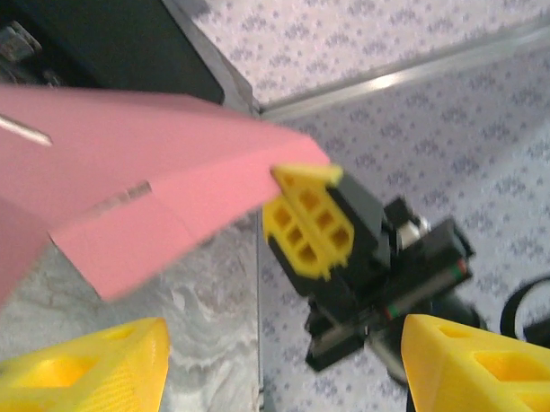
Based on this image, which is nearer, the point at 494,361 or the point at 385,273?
the point at 494,361

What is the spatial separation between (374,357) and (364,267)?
1.903 ft

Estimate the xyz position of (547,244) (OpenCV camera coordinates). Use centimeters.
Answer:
(46.8, 6.6, 59.5)

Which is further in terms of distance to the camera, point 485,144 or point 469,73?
point 469,73

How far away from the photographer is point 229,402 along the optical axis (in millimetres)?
568

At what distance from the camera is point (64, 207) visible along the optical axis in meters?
0.098

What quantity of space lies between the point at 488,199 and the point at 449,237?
598mm

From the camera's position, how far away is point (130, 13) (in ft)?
1.364

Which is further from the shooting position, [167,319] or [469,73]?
[469,73]

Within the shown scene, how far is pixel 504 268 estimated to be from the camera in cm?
61.3

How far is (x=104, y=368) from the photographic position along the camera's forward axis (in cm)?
6.5

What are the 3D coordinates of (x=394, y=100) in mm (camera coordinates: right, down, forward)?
(272, -243, 799)

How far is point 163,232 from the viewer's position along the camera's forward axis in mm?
111

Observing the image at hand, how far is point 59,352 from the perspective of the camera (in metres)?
0.072

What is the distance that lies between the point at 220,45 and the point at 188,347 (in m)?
0.576

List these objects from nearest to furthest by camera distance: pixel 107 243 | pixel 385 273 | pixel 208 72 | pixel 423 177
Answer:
pixel 107 243, pixel 385 273, pixel 208 72, pixel 423 177

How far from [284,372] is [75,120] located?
71.7 cm

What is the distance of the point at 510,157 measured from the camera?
25.93 inches

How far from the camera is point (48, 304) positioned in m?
0.340

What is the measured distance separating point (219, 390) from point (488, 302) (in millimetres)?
479

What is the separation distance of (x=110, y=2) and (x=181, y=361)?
0.458m

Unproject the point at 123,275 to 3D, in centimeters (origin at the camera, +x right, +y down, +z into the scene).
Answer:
(-4.1, 1.9, 9.5)

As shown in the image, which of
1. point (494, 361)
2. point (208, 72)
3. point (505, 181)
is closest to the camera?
point (494, 361)
